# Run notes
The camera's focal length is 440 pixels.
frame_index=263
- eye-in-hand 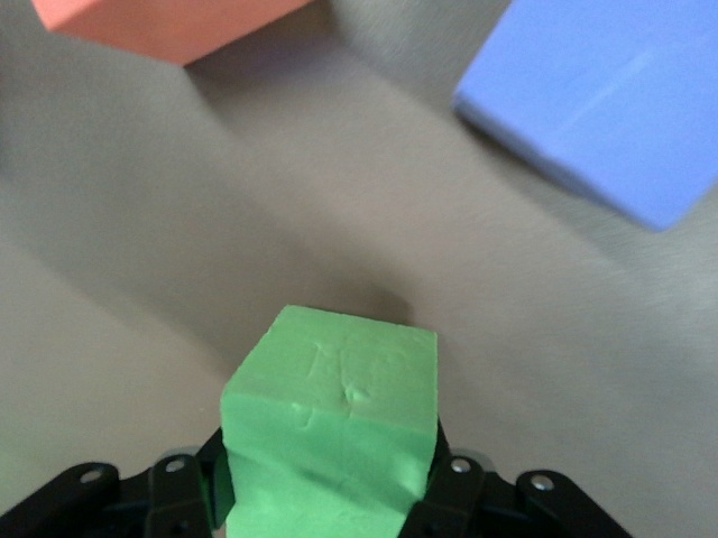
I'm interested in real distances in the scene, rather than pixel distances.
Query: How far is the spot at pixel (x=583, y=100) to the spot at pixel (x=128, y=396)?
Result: 23.3 centimetres
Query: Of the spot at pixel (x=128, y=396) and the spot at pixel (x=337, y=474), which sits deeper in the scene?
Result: the spot at pixel (x=128, y=396)
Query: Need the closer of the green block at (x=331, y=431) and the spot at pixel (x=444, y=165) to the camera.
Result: the green block at (x=331, y=431)
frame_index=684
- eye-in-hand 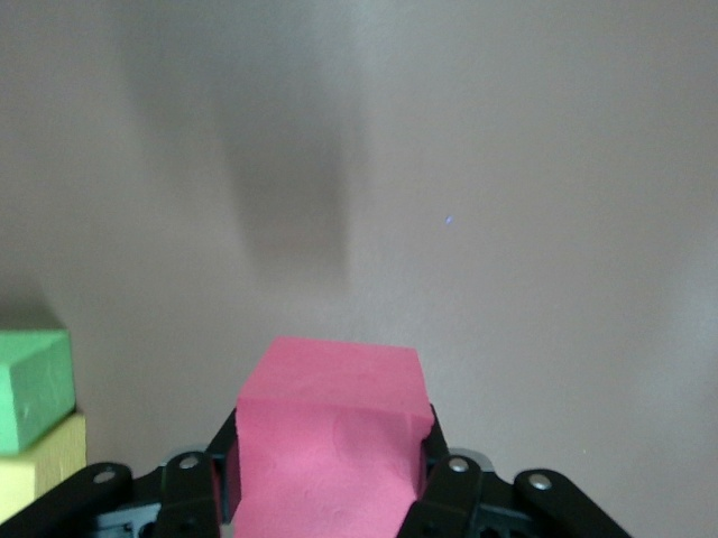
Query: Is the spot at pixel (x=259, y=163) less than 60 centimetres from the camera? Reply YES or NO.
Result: YES
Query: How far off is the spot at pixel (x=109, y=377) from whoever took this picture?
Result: 32.4 centimetres
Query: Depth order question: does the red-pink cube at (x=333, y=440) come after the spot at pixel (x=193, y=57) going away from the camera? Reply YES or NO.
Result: NO
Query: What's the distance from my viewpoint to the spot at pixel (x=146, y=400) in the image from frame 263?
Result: 22.0 centimetres
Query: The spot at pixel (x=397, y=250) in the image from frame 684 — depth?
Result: 31.9 centimetres
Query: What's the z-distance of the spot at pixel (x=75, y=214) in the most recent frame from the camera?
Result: 29.9 centimetres
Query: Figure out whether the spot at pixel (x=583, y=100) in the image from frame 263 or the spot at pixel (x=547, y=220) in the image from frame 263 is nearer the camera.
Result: the spot at pixel (x=583, y=100) in the image from frame 263
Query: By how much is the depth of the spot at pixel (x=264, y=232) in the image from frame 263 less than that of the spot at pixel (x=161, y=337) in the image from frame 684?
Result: 13.8 centimetres
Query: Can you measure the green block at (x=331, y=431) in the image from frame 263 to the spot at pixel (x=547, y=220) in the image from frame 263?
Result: 11.0 centimetres
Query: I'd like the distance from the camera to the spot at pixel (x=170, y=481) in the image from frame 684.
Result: 10.8 centimetres
